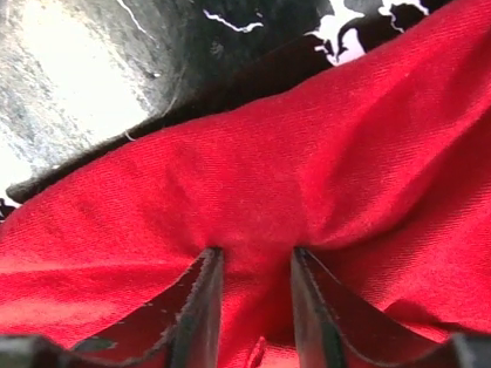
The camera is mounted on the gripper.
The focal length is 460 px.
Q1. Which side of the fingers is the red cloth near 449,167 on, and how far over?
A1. For the red cloth near 449,167: 5.0 centimeters to the right.

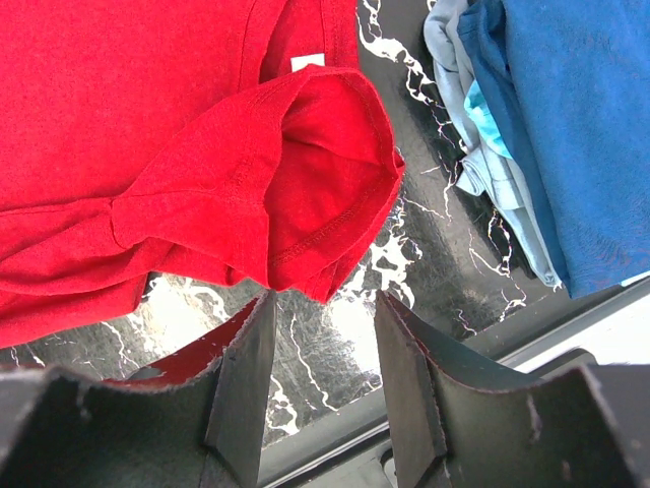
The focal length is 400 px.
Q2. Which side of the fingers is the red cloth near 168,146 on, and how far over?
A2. For the red cloth near 168,146: 9.4 centimeters to the left.

